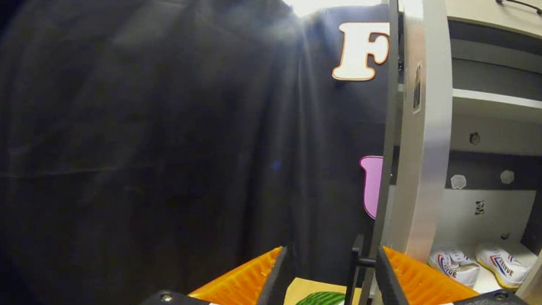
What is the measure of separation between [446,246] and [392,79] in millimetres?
578

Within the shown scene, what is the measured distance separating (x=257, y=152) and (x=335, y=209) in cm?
38.3

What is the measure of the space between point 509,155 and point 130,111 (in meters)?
0.865

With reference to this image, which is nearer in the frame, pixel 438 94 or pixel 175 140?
pixel 438 94

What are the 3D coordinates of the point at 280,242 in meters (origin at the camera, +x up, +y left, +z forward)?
(-0.388, -0.020, 0.860)

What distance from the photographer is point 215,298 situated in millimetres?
89

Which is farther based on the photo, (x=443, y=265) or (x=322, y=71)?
(x=322, y=71)

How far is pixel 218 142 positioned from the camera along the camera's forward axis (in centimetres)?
56.5

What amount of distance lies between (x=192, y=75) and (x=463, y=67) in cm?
65.2

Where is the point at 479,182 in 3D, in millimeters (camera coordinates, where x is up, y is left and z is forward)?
(-100, -537, 448)

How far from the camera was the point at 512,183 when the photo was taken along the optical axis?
15.53 inches

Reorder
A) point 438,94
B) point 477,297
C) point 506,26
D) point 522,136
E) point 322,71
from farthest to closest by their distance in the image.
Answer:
point 322,71 > point 522,136 > point 506,26 > point 438,94 > point 477,297

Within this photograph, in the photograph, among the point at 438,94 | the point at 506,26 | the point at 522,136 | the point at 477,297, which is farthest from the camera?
the point at 522,136

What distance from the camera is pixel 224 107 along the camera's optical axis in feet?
1.874

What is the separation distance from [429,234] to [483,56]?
1.847 ft

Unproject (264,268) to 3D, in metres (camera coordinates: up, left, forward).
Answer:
(-0.074, 0.007, 0.121)

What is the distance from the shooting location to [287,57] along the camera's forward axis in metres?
0.814

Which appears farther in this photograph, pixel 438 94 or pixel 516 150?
pixel 516 150

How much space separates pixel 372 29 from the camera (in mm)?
692

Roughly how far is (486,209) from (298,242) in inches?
28.67

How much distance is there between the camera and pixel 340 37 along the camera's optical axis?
78.0 cm

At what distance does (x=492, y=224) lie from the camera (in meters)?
0.427

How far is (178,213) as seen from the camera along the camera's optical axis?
46.6 centimetres
